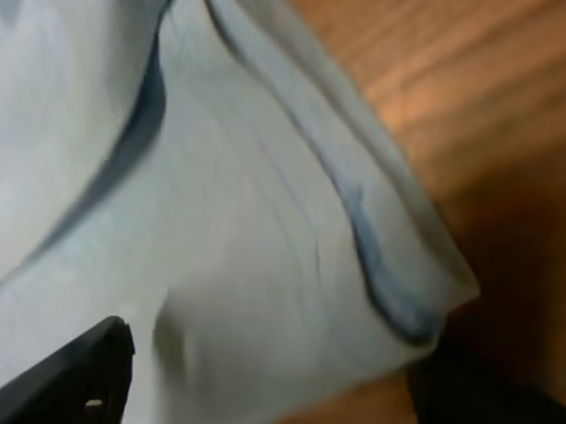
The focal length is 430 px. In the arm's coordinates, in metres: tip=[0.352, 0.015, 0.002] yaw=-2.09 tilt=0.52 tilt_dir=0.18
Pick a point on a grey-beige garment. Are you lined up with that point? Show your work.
Grey-beige garment: pixel (260, 245)
Where the gripper would land: (282, 326)
Offset right in the image ≈ -0.006 m
Offset up in the image ≈ 0.019 m
Image right, in the arm's axes = (cos(yaw), sin(yaw)) = (cos(-2.09), sin(-2.09)) = (-0.496, -0.868)
Image up, in the arm's axes = (-sin(yaw), cos(yaw)) = (0.868, -0.496)
Move = offset right × image right + offset up × image up = -0.006 × (-0.496, -0.868) + 0.019 × (0.868, -0.496) = (0.019, -0.004) m
Goal = tip + move = (0.352, 0.015) + (0.019, -0.004) = (0.371, 0.011) m
Length of the move = √(0.019² + (-0.004)²) = 0.019 m
Lined up (within 0.02 m)? 0.019 < 0.02, so yes
